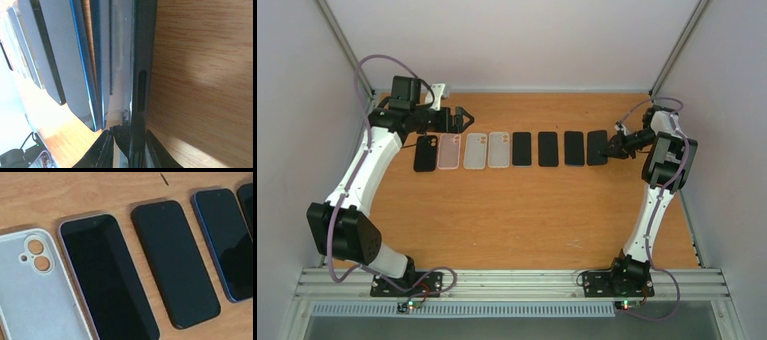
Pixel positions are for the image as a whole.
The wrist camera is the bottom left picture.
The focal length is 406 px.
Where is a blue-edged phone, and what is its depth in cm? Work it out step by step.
Position in the image: (228, 243)
Opposite edges: (210, 190), (250, 298)
Size in the image = √((250 - 210)² + (298 - 190)²) = 115 px
Real size ≈ 14.6 cm
Depth = focal length × real size / size in the image = 406 × 14.6 / 115 = 51.5 cm
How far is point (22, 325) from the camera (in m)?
0.360
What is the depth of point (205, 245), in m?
0.493
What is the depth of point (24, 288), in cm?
37.2
